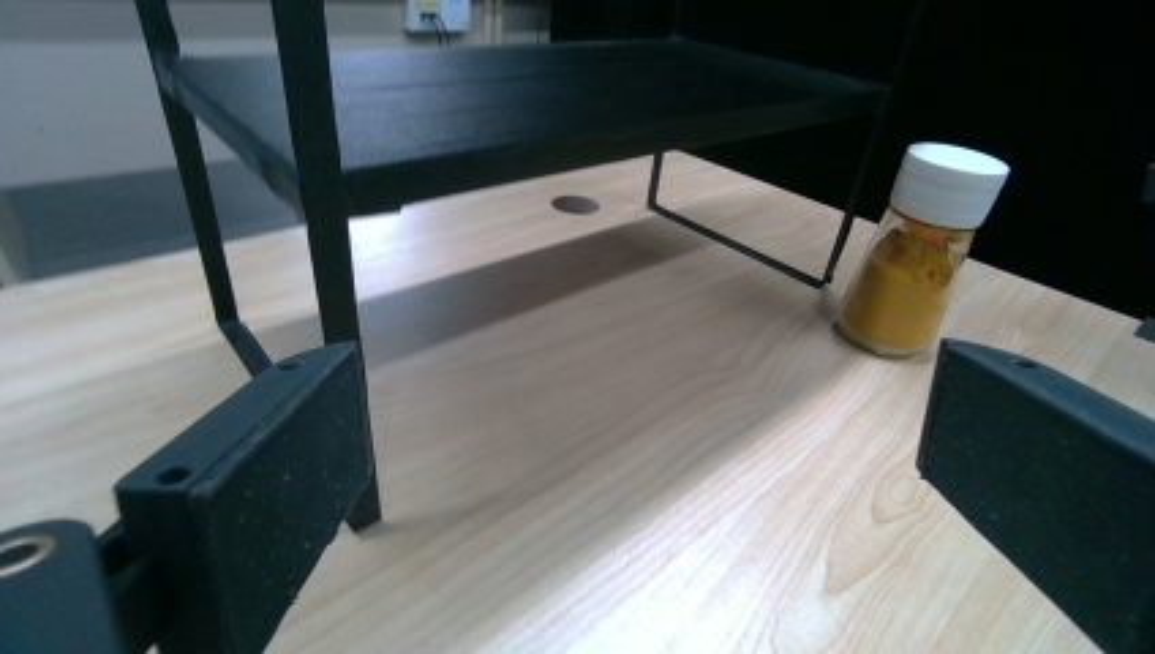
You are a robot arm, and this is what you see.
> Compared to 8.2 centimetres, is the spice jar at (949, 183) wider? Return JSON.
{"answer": false}
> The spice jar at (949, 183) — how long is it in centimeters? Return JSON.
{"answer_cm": 16.3}
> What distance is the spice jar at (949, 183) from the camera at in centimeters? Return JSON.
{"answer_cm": 40.3}
